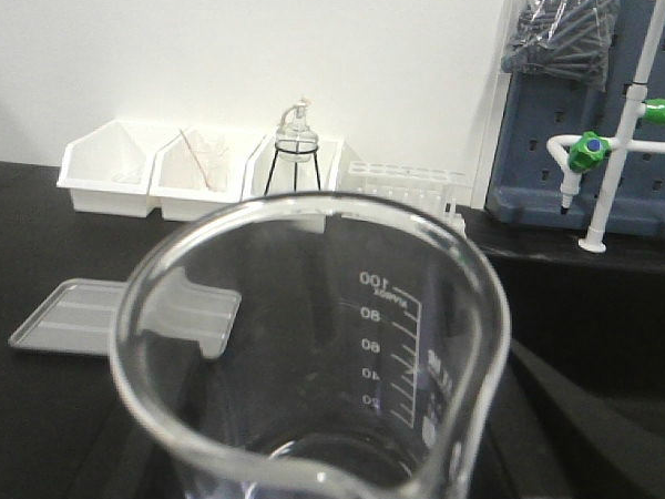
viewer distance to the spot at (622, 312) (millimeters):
957
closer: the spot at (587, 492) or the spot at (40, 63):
spot at (587, 492)
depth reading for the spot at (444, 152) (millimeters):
1093
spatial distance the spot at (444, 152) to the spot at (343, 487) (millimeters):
1069
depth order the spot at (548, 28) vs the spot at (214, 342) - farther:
spot at (548, 28)
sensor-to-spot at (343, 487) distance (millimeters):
72
